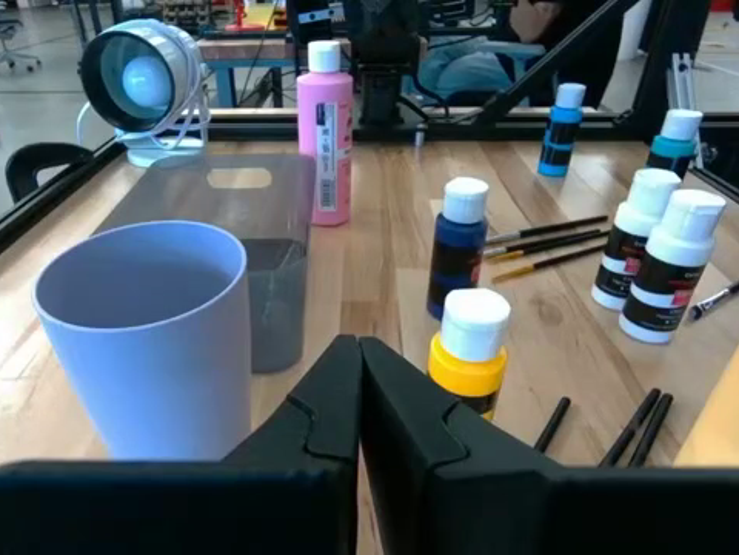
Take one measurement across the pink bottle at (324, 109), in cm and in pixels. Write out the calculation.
Real size ≈ 16.5 cm
Edge pixels: (324, 40), (324, 224)
Size in pixels = 224 - 40 = 184 px
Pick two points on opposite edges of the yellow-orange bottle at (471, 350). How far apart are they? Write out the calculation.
Real size ≈ 3.3 cm
Edge pixels: (431, 342), (506, 358)
Size in pixels = √((506 - 431)² + (358 - 342)²) = 77 px
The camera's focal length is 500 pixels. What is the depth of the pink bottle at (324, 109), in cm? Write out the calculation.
Depth = focal length × real size / size in pixels = 500 × 16.5 / 184 = 44.8 cm
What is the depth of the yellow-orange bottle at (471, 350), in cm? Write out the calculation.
Depth = focal length × real size / size in pixels = 500 × 3.3 / 77 = 21.4 cm
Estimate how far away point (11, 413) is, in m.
0.297
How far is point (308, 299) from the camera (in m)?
0.390
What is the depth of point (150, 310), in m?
0.227
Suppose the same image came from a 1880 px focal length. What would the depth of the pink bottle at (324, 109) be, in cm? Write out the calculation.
Depth = focal length × real size / size in pixels = 1880 × 16.5 / 184 = 168.6 cm
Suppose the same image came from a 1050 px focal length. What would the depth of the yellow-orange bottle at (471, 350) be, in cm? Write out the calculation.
Depth = focal length × real size / size in pixels = 1050 × 3.3 / 77 = 45.0 cm
